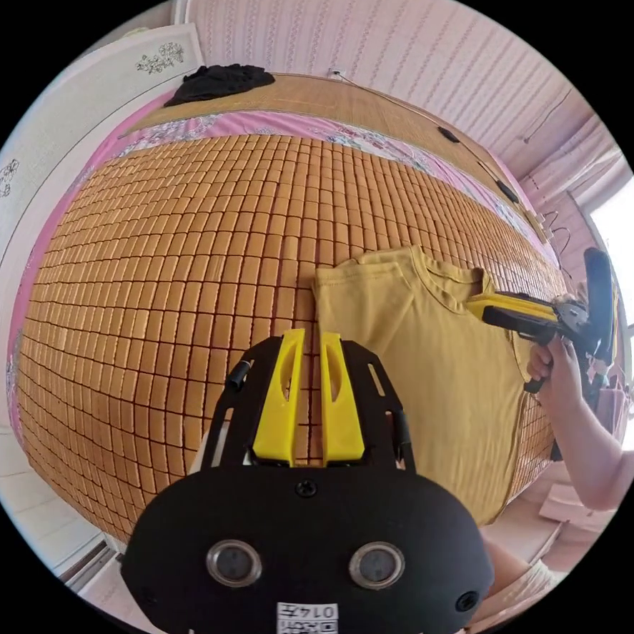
Q1. Compared with the surface at <256, 287>, is the surface at <194, 184> closer to the camera? Return JSON.
A1. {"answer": false}

Q2. Which one's further back, the surface at <186, 389> or the surface at <322, 269>? Return JSON.
A2. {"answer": "surface at <322, 269>"}

Q3. Estimate the distance between the camera and the surface at <380, 340>. Measure in inches. Return JSON.
A3. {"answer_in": 10.9}

